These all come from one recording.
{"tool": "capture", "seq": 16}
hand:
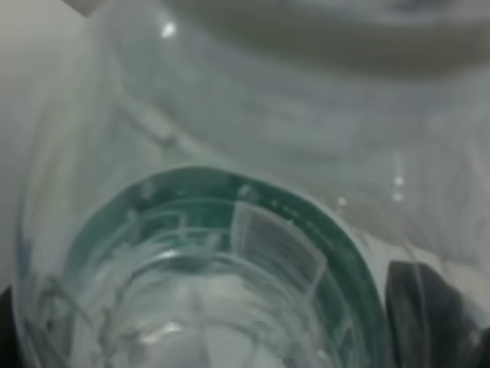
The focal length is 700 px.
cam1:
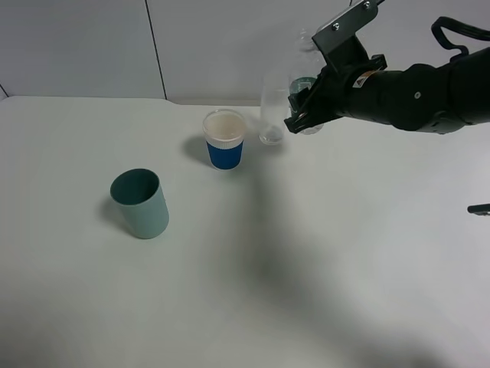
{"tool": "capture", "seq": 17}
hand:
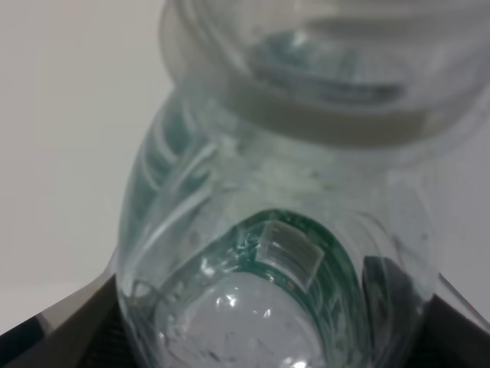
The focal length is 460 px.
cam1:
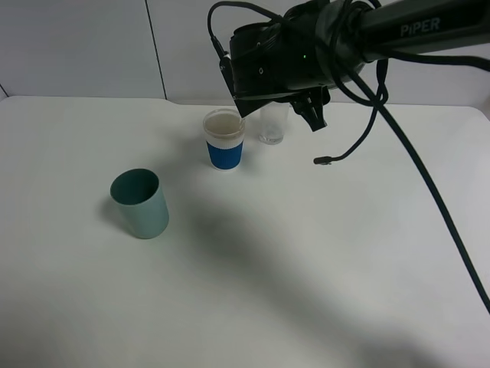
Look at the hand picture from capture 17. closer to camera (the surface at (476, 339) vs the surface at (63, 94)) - The surface at (476, 339).
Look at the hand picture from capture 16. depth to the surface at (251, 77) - 35.7 cm.
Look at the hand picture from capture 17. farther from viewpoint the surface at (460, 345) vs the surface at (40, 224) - The surface at (40, 224).
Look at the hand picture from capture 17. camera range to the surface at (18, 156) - 26.9 cm.
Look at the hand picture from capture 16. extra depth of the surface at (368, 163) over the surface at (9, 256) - 8.5 cm.
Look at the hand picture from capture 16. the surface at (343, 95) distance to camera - 36.1 cm.
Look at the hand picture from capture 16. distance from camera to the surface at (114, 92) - 33.3 cm.
